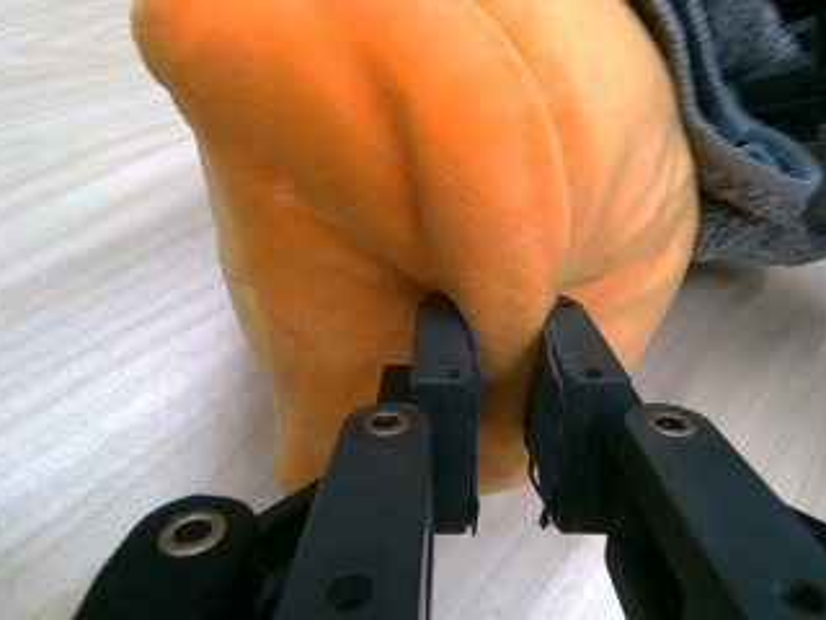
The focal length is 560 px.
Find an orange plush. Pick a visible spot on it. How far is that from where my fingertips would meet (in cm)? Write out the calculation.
Where the fingertips would meet: at (496, 347), depth: about 11.4 cm
Orange plush: at (419, 156), depth: about 9.1 cm
Forward = object depth - fingertip depth = 9.1 - 11.4 = -2.3 cm
Right of the fingertips: about -1.4 cm
Down from the fingertips: about -3.2 cm
Total distance = sqrt(forward^2 + right^2 + down^2) = sqrt((-2.3)^2 + (-1.4)^2 + (-3.2)^2) = 4.2 cm
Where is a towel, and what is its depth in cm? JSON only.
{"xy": [755, 166], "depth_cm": 14.6}
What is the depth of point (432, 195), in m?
0.083
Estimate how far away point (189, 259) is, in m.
0.169
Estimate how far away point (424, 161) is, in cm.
9.0
